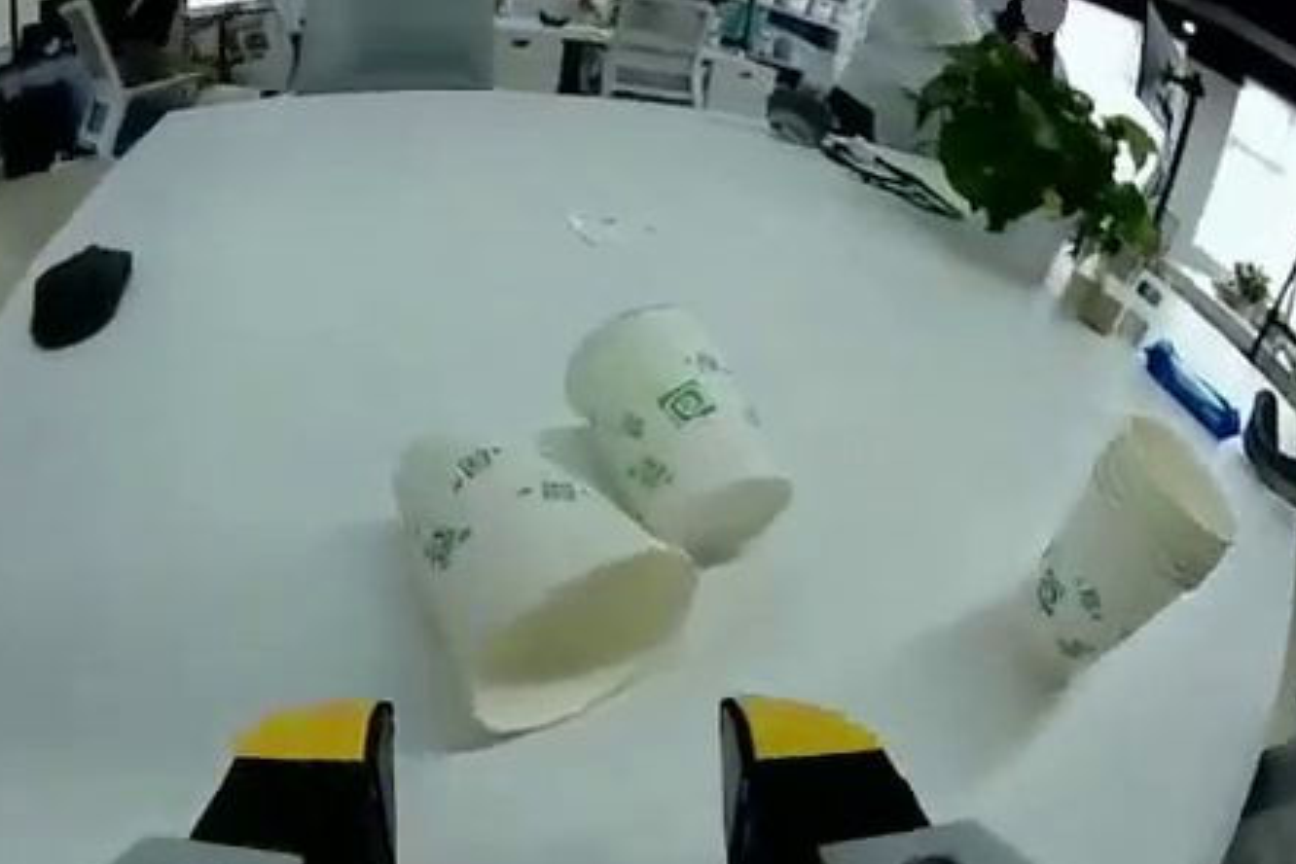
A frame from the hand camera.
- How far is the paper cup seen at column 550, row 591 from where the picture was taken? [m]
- Depth: 0.142 metres.
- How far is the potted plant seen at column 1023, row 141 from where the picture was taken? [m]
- Depth: 0.519 metres.
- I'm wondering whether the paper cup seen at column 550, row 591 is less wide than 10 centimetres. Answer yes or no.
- Yes
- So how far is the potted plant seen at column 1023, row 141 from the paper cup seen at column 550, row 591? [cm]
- My estimate is 76.0 centimetres.
